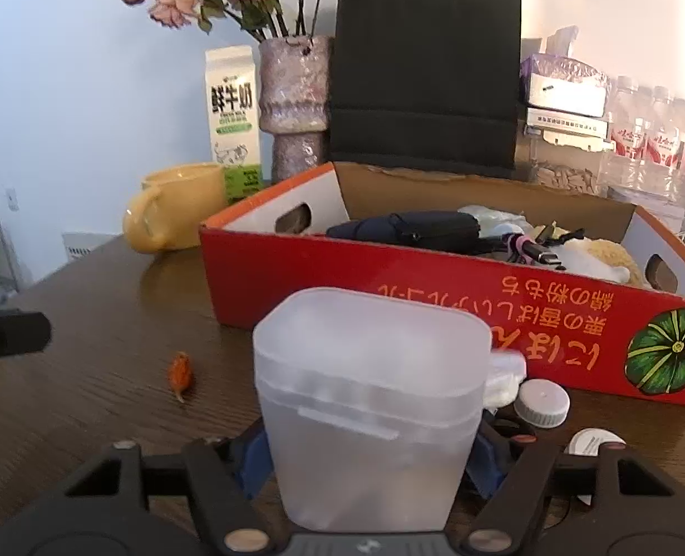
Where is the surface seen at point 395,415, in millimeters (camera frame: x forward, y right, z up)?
(90, 12, -31)

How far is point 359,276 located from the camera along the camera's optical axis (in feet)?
0.732

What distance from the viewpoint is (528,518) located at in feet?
0.182

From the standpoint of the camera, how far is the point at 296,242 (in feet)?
0.745

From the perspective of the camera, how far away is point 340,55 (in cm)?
52.7

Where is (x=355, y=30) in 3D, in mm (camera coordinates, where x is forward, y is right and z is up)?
(506, 12, 348)

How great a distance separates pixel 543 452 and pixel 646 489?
0.026 m

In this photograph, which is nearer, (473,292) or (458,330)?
(458,330)

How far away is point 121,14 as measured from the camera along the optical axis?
72.8cm

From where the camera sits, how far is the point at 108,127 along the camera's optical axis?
2.863ft

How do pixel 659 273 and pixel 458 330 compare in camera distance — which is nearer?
pixel 458 330

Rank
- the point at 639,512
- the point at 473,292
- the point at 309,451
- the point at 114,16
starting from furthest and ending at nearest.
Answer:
the point at 114,16, the point at 473,292, the point at 309,451, the point at 639,512

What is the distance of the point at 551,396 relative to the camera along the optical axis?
0.189 m

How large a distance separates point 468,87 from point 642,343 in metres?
0.410

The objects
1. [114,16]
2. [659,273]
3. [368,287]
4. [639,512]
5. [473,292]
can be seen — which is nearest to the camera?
[639,512]

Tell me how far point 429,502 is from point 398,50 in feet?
1.787

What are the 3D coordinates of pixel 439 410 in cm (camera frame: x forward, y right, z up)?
(8.7, 2.2, -2.9)

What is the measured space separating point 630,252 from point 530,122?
0.638ft

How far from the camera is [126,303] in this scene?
0.321 meters

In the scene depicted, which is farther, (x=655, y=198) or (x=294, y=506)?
(x=655, y=198)

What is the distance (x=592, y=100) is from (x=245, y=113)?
0.469 m

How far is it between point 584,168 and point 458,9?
26.4 centimetres

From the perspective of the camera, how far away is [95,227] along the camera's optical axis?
103.2 cm
